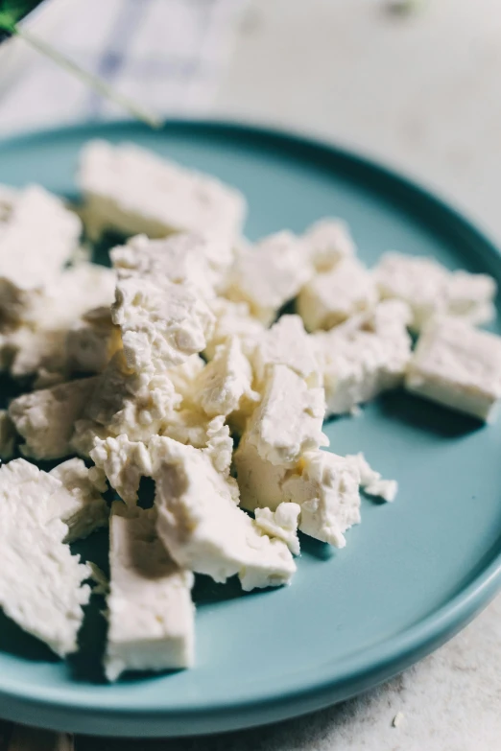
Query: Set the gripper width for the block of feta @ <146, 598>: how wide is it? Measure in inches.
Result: ~0.8 in
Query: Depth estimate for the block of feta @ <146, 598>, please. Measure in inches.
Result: ~11.3 in
